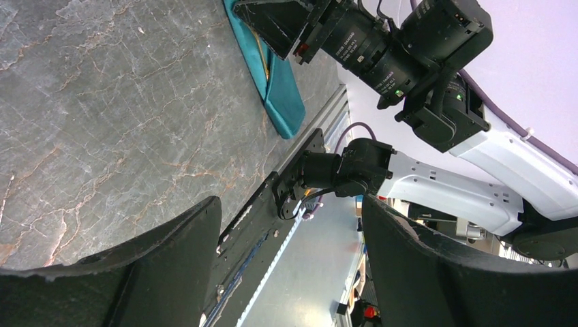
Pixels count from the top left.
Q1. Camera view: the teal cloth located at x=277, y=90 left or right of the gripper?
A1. left

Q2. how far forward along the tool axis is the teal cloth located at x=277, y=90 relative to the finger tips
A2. 0.259m

